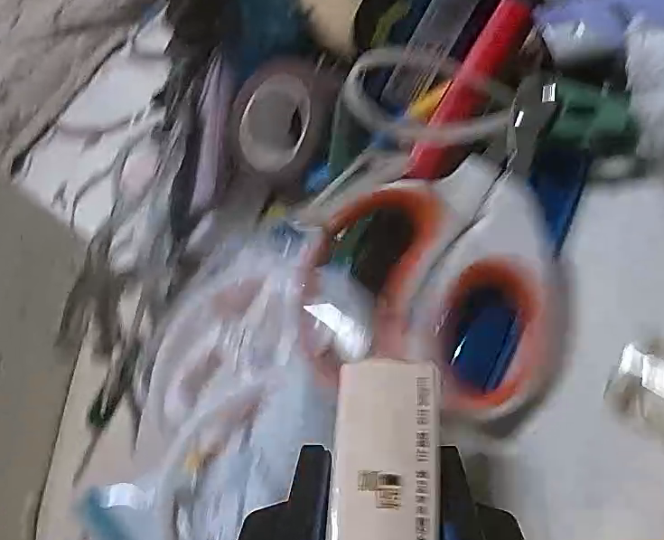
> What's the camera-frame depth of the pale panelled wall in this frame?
I don't see a pale panelled wall.
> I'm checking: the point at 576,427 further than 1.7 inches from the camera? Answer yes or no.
yes
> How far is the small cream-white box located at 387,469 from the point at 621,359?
2.1 inches
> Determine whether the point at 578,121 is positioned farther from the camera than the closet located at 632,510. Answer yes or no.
I can't spot any closet.
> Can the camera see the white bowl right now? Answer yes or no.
no
